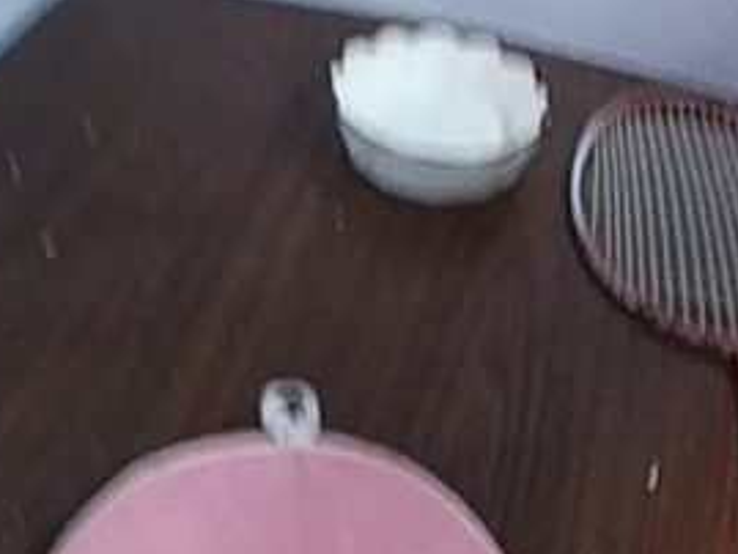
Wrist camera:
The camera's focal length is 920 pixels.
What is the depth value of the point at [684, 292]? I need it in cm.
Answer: ~53.3 cm
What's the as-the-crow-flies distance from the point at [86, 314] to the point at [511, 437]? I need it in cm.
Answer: ~24.3 cm
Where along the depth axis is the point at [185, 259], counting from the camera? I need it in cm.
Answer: ~53.6 cm
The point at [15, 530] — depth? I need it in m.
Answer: ~0.402 m
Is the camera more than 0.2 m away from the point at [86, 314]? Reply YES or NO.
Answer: YES
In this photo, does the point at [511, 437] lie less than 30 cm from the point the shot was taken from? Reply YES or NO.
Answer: NO
